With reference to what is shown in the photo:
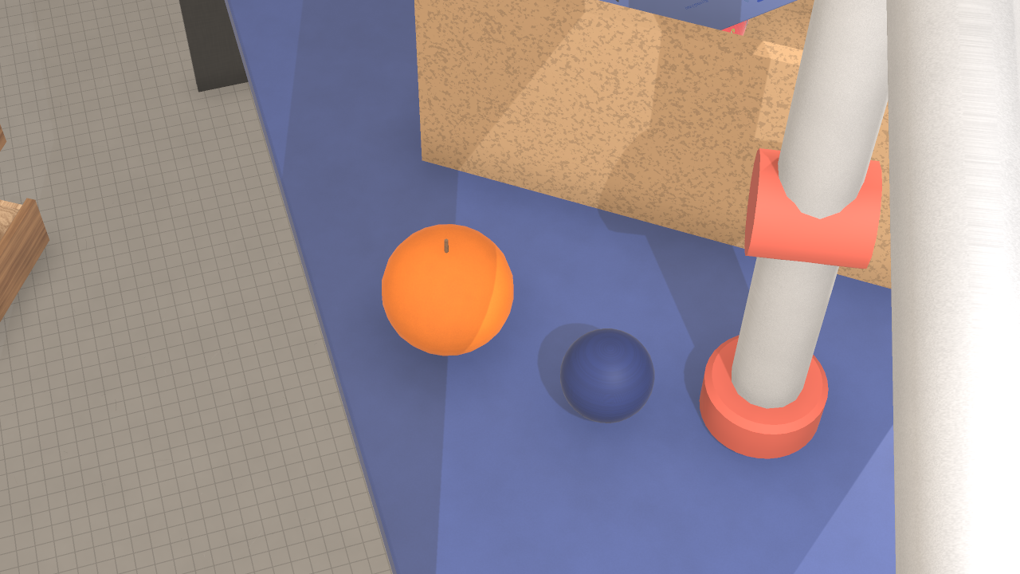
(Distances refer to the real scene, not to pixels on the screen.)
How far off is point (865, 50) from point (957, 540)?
1.063ft

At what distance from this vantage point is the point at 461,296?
896 mm

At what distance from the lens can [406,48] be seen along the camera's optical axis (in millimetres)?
1120

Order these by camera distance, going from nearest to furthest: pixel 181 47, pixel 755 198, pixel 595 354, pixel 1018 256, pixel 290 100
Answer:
pixel 1018 256 → pixel 755 198 → pixel 595 354 → pixel 290 100 → pixel 181 47

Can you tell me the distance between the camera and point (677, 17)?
933mm

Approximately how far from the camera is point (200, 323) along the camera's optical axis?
1920mm

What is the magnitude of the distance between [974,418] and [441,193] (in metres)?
0.66

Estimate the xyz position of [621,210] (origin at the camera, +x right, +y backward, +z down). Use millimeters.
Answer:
(75, -1020, -51)

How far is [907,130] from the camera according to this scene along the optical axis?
0.46m

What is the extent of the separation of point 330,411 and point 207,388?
0.514 feet

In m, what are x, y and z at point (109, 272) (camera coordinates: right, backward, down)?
(-0.521, -1.968, -0.019)

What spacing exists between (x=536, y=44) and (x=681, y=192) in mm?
142

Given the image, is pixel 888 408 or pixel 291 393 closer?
pixel 888 408

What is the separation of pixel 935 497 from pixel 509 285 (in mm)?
537

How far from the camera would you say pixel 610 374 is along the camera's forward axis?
2.885ft

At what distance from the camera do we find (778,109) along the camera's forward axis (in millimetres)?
901

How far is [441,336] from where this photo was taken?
0.90 metres

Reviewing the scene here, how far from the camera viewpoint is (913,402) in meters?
0.42

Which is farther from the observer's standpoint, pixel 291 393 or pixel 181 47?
pixel 181 47

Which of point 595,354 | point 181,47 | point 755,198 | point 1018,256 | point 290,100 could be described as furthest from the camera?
point 181,47

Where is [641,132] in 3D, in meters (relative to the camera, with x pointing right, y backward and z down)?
(0.083, -0.956, -0.098)

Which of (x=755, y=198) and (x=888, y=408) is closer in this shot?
(x=755, y=198)

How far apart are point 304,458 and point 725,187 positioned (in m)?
0.95
